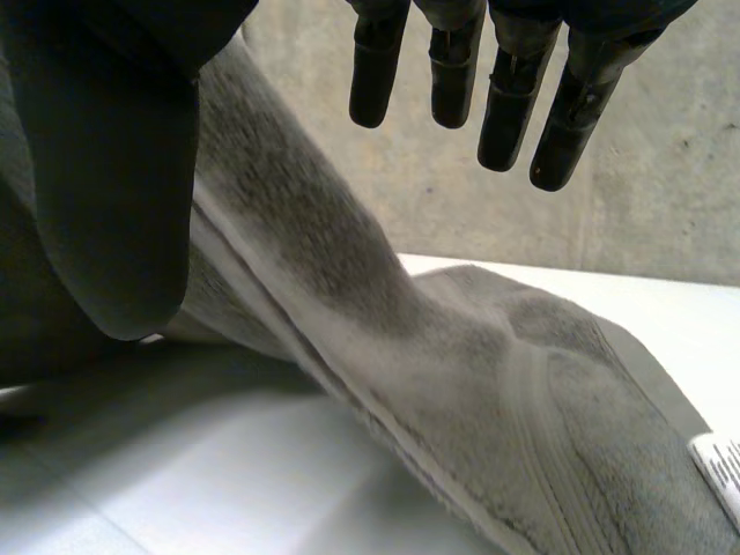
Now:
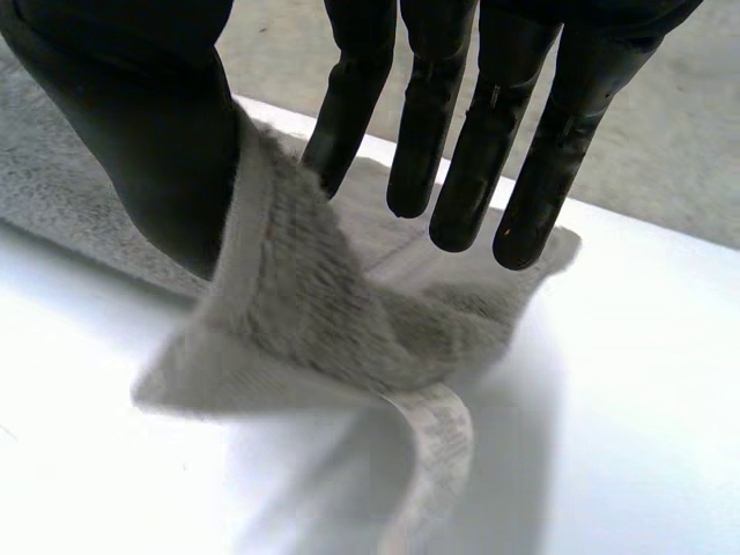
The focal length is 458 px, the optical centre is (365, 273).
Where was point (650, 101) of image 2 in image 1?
out of view
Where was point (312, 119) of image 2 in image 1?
[500, 265]
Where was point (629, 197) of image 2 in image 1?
out of view
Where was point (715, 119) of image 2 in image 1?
out of view
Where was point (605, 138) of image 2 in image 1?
out of view
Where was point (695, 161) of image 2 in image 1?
out of view
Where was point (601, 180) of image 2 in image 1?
out of view
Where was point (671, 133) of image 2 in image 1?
out of view
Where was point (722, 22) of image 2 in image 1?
out of view
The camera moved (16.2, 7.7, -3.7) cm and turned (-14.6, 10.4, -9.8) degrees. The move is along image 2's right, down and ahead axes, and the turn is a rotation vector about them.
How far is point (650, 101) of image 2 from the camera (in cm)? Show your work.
Same point in image 1: out of view, so can't triangulate
Depth: about 47.9 cm
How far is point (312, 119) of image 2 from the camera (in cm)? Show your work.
Same point in image 1: (500, 265)
Lens distortion: small
Corrected for the turn = (500, 265) rotated by (14.6, -10.4, 9.8) degrees = (425, 164)
Shift in x = 425 - 312 = 113 px
Pixels from centre = 425 - 365 = 60 px
Depth = (focal length * move right - pixels from centre * move ahead) / shift = (458 * 16.2 - 60 * (-3.7)) / 113 = (7419.6 - (-222)) / 113 = 7641.6 / 113 = 67.6 cm
